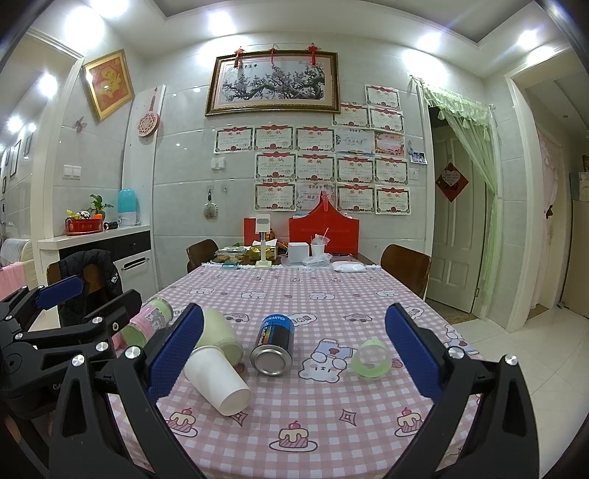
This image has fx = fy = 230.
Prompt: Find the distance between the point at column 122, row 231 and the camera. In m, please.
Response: 1.20 metres

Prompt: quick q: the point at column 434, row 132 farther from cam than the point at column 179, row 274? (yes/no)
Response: Yes

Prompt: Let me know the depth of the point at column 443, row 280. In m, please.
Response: 2.12 metres

